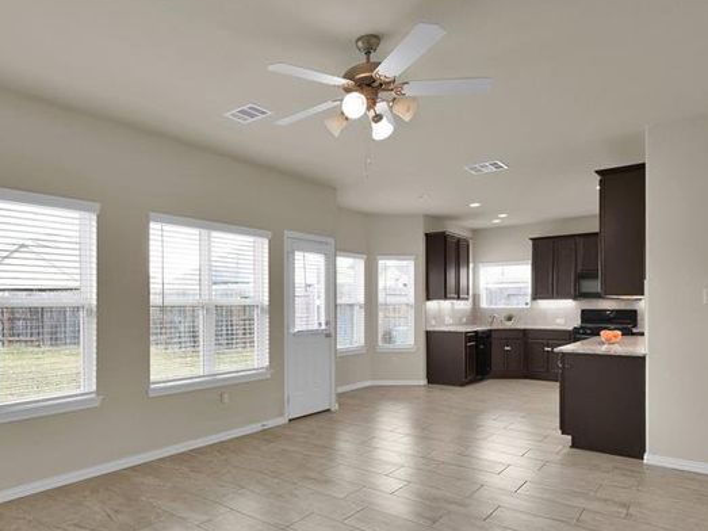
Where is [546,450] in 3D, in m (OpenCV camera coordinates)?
(1.70, 1.71, 5.10)

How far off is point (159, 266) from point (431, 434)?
10.6 ft

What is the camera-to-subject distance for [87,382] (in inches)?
144

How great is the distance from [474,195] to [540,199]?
1048mm

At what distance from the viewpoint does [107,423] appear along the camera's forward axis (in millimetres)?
3764

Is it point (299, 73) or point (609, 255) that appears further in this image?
point (609, 255)

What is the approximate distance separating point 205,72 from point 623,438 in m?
4.58

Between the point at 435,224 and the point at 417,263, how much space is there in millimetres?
945

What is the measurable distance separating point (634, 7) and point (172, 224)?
340cm

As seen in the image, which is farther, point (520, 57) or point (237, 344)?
point (237, 344)

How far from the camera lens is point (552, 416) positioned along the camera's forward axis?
6695 millimetres

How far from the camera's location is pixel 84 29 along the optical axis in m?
2.72

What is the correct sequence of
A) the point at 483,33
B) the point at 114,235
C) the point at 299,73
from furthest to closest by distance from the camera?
the point at 114,235, the point at 483,33, the point at 299,73

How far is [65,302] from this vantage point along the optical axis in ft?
11.7

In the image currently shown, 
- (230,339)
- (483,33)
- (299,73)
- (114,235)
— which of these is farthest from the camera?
(230,339)

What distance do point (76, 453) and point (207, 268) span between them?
2013 mm

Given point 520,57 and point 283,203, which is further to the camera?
point 283,203

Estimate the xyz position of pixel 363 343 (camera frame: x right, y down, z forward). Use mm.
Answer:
(90, 1272, 8536)

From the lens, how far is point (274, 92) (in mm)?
3730

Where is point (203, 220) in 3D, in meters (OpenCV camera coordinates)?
(-1.42, -0.42, 4.77)

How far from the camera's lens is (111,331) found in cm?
387

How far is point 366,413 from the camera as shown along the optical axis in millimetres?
6458

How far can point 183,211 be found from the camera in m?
4.59
